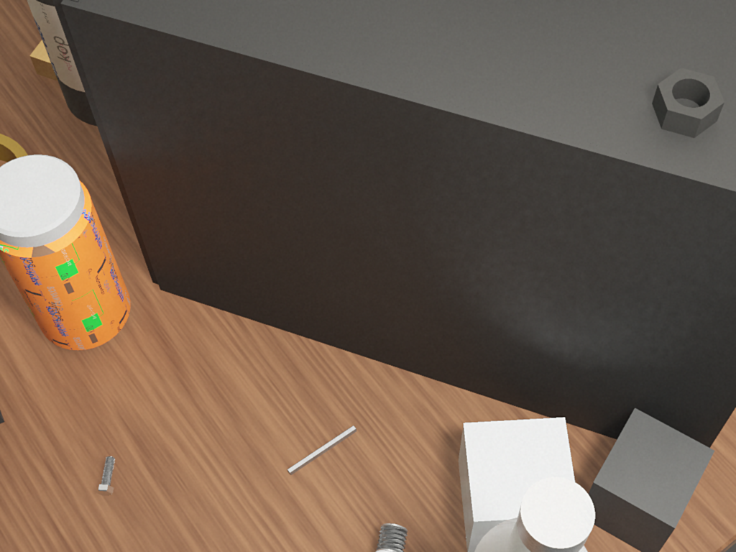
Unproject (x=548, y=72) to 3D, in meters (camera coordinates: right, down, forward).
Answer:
(0.083, -0.094, 0.519)

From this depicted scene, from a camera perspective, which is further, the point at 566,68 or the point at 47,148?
the point at 47,148

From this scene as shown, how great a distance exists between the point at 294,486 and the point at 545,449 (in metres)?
0.162

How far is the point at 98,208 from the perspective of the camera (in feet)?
2.690

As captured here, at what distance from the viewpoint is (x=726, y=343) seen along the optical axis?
58.3cm

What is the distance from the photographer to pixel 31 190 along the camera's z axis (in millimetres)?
653

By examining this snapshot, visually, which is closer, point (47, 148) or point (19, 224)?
point (19, 224)

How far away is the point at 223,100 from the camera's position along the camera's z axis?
564 mm

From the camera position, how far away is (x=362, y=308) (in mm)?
697

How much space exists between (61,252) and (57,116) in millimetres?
242

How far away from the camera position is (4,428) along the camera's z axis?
73.2cm

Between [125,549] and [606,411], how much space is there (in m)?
0.308

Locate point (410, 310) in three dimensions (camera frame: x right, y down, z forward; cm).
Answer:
(2.6, 2.1, 67.6)

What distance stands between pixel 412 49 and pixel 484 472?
25.5 cm

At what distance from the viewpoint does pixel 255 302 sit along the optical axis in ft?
2.446

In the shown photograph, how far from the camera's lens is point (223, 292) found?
0.750 m

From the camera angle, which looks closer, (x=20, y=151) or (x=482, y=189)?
(x=482, y=189)

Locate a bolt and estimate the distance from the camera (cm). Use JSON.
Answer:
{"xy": [106, 478], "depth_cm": 70.5}
